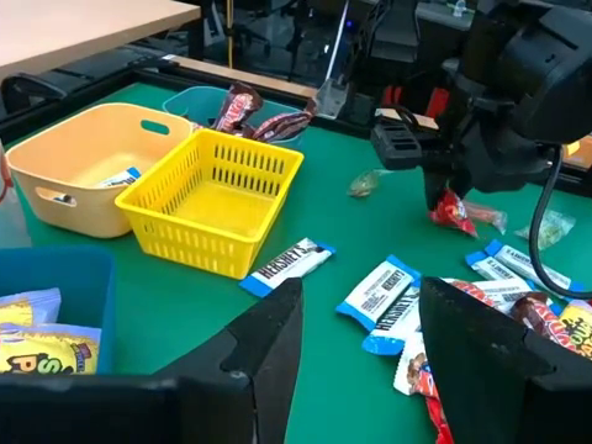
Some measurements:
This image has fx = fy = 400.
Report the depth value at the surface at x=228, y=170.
About 42.2 cm
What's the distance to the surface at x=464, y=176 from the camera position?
About 39.3 cm
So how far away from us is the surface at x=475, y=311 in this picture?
About 7.9 cm
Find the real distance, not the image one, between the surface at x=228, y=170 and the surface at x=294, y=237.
About 10.3 cm
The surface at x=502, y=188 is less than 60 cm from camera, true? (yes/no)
Yes
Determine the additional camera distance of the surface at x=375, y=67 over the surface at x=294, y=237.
About 14.7 cm
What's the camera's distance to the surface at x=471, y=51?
About 31.3 cm
